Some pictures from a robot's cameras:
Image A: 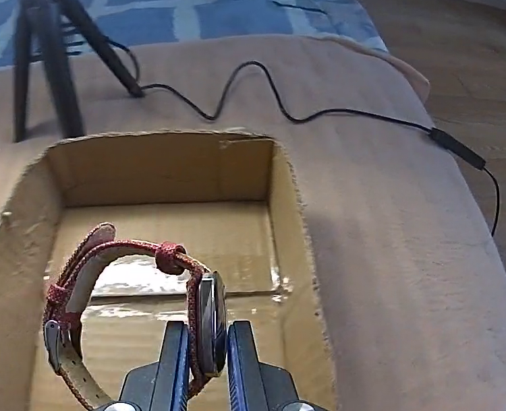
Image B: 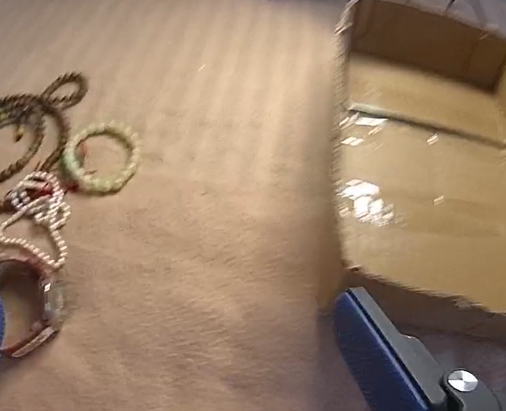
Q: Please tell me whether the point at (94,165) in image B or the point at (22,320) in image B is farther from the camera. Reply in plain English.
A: Of the point at (94,165) in image B and the point at (22,320) in image B, the one farther from the camera is the point at (94,165) in image B.
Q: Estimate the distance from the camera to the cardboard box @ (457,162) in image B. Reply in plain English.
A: Along the camera's viewing axis, the cardboard box @ (457,162) in image B is 0.309 meters out.
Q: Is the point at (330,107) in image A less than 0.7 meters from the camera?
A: Yep
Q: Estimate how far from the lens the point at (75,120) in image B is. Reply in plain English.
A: The point at (75,120) in image B is at a depth of 0.310 meters.
